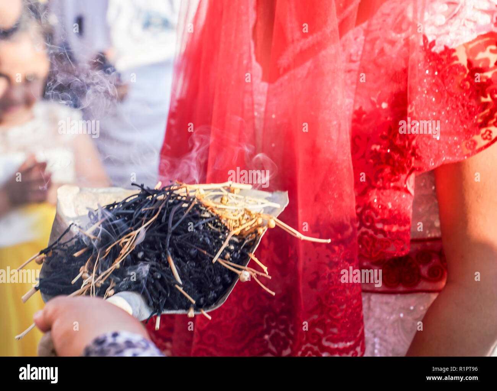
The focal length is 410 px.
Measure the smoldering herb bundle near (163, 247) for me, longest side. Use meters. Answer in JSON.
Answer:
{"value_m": 0.260}
